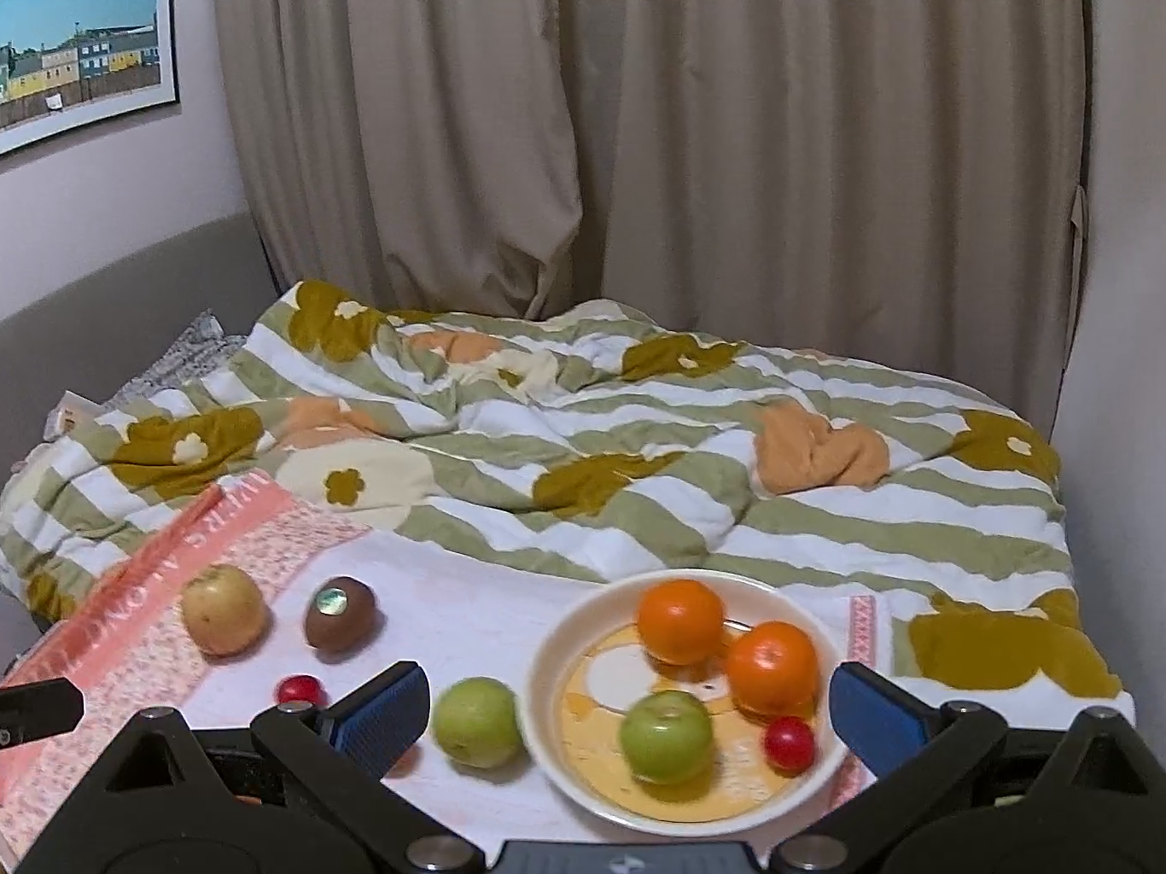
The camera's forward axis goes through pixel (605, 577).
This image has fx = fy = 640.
Give me the signed offset of the green apple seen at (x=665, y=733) from the camera along each of the axes x right, y down, z forward, in cm. (2.2, 11.3, 31.9)
